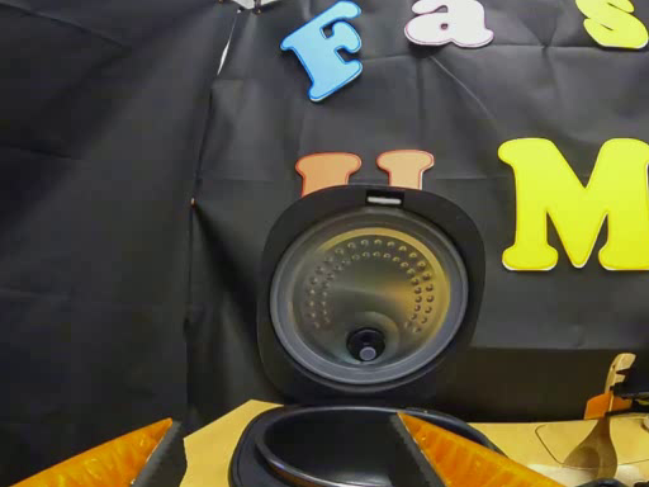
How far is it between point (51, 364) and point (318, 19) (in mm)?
1201

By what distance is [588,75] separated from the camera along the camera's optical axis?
643 mm

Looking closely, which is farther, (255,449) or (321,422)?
(321,422)

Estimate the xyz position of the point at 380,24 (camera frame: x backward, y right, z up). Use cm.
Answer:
(-91.3, 16.1, 65.6)

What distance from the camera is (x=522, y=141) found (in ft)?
2.285

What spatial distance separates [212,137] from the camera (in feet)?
3.255

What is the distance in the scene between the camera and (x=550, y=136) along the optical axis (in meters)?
0.671

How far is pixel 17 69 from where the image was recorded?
56.9 cm

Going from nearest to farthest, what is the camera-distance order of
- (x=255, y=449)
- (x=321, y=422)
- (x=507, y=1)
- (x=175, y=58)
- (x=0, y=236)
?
(x=255, y=449) < (x=321, y=422) < (x=0, y=236) < (x=507, y=1) < (x=175, y=58)

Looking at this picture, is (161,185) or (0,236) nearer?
(0,236)

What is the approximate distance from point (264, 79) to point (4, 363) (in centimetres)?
102.3

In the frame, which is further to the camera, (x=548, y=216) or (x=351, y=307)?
(x=548, y=216)

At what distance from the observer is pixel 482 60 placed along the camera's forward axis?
0.769 metres

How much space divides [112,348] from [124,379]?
88 mm

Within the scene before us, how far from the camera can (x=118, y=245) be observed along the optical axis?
79.2cm

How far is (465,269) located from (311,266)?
0.140 meters

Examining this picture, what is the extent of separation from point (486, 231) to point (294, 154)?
48.8 centimetres

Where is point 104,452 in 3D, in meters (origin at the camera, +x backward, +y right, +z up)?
(-0.099, -0.070, -0.077)

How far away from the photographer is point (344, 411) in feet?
1.131

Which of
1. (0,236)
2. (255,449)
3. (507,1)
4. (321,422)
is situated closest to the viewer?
(255,449)

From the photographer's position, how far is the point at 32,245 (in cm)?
64.9

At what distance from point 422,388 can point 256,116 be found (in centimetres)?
87.3

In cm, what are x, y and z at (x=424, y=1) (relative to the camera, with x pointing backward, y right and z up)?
(-86.8, 28.0, 72.9)
